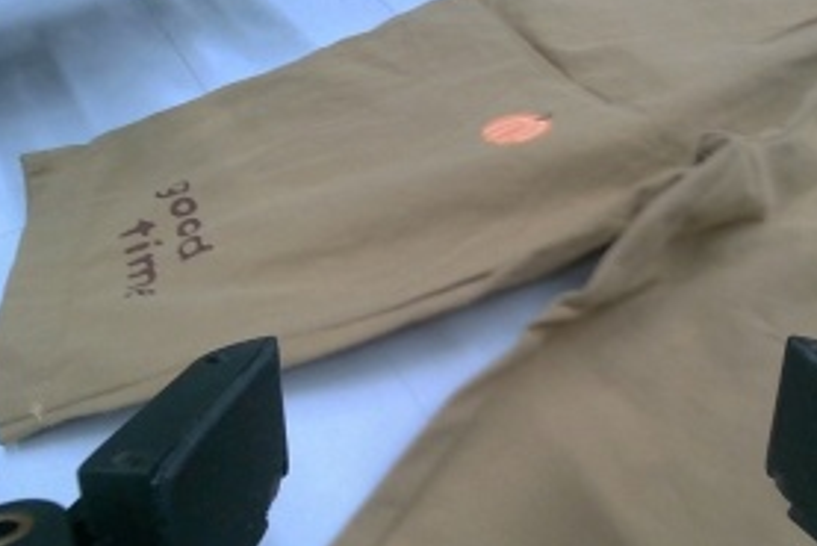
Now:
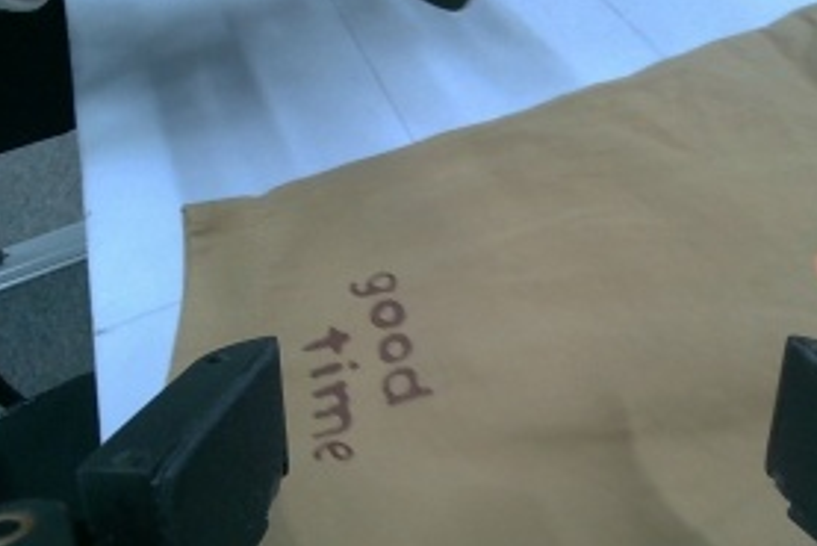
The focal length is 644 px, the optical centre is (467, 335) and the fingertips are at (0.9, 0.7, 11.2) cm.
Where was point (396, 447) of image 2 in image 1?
[187, 284]
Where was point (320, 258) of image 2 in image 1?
[133, 179]
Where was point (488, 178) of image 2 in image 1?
[259, 110]
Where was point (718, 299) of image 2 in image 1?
[416, 162]
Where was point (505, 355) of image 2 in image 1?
[267, 217]
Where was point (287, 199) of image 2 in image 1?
[106, 143]
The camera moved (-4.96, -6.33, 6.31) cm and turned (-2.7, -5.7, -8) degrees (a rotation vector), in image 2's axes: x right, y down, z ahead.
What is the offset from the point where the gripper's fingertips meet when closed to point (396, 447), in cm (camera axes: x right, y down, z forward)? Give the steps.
Same point in image 1: (187, 284)
Lens distortion: small
With the camera's turn undone = (187, 284) rotated by (2.7, 5.7, 8) degrees = (270, 223)
Disparity in y = 223 - 447 = -224 px
Pixels from centre = 223 - 335 = -112 px
Depth = (focal length · move down - pixels from centre · move ahead) / disparity = (644 · (-6.33) - (-112) · 6.31) / (-224) = (-4076.52 - (-706.72)) / (-224) = -3369.8 / (-224) = 15.0 cm
Right of the camera = (x - centre x) · depth / focal length = (396 - 467) · 15.0 / 644 = -1.7 cm
Down from the camera = (y - centre y) · depth / focal length = (447 - 335) · 15.0 / 644 = 2.6 cm
Offset = (right, down, depth) - fingertips = (-1.7, 2.6, 15.0) - (0.9, 0.7, 11.2) = (-2.6, 1.9, 3.8) cm
Between the fingers? no
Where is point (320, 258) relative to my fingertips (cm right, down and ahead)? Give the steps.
Same point in image 1: (133, 179)
Lens distortion: small
With the camera's turn undone = (133, 179) rotated by (2.7, 5.7, 8) degrees = (232, 115)
Disparity in y = 115 - 258 = -143 px
Pixels from centre = 115 - 335 = -220 px
Depth = (focal length · move down - pixels from centre · move ahead) / disparity = (644 · (-6.33) - (-220) · 6.31) / (-143) = (-4076.52 - (-1388.2)) / (-143) = -2688.32 / (-143) = 18.8 cm
Right of the camera = (x - centre x) · depth / focal length = (320 - 467) · 18.8 / 644 = -4.3 cm
Down from the camera = (y - centre y) · depth / focal length = (258 - 335) · 18.8 / 644 = -2.2 cm
Offset = (right, down, depth) - fingertips = (-4.3, -2.2, 18.8) - (0.9, 0.7, 11.2) = (-5.2, -2.9, 7.6) cm
Between the fingers? no
